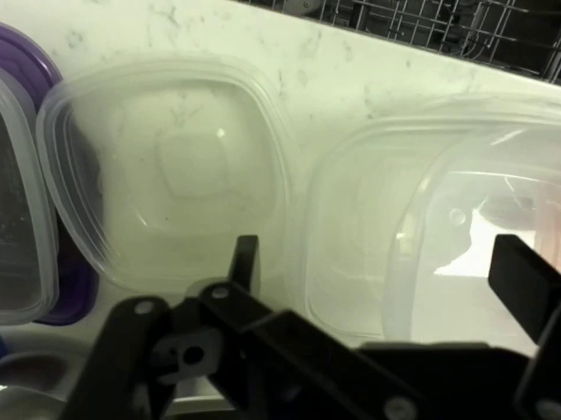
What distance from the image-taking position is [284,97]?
1.014ft

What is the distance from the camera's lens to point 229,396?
0.11 meters

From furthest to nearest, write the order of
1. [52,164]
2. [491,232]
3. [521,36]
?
[521,36] > [491,232] > [52,164]

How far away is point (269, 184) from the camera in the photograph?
343 mm

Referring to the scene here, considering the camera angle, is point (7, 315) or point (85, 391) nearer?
point (85, 391)

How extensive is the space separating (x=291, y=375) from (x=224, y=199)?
0.915 ft

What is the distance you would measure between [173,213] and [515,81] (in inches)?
10.94

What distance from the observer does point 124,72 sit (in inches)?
12.16

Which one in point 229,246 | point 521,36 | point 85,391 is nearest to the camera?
point 85,391

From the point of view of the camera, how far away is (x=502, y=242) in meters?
0.15

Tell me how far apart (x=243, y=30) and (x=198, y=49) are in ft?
0.11

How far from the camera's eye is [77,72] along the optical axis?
1.020 feet

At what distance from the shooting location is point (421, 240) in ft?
1.12

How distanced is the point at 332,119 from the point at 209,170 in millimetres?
106

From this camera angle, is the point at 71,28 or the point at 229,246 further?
the point at 229,246

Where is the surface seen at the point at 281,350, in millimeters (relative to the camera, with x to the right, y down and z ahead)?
(0, 28, 86)

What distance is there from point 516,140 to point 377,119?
0.320 feet

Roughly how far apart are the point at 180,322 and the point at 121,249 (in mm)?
292

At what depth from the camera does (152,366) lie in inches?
3.96

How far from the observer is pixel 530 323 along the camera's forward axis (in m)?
0.13

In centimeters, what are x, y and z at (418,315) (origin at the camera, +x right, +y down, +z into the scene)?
(12.2, 9.4, 37.6)

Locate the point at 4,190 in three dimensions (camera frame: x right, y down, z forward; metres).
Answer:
(-0.209, -0.015, 0.334)

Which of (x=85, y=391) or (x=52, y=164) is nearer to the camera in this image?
(x=85, y=391)
